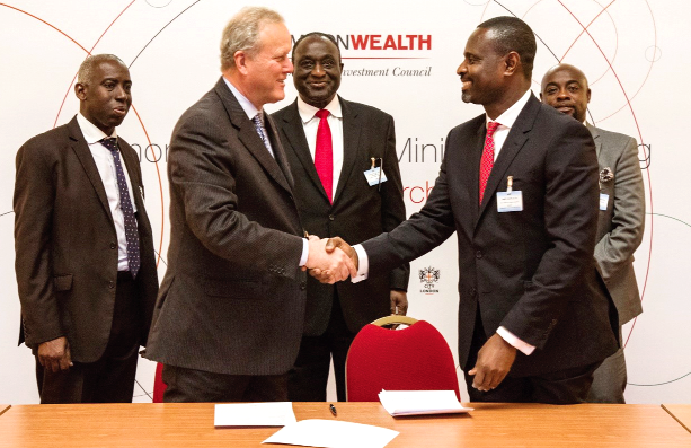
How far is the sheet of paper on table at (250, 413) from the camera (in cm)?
235.7
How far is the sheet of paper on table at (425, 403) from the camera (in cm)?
245.1
